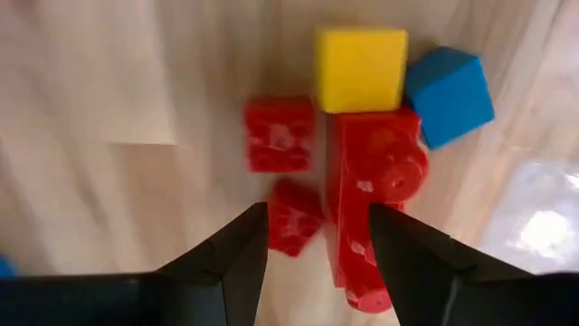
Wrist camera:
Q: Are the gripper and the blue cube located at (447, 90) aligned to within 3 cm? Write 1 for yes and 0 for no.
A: 0
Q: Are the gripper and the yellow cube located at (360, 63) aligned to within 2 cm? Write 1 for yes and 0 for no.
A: 0
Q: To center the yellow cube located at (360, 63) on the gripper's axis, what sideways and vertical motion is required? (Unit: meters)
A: 0.013 m right, then 0.052 m up
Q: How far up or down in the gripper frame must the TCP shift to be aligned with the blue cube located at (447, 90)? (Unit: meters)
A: 0.042 m up
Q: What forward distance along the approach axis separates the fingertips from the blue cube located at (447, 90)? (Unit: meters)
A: 0.023 m
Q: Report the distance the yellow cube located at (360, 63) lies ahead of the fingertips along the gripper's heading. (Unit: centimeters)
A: 1.7 cm
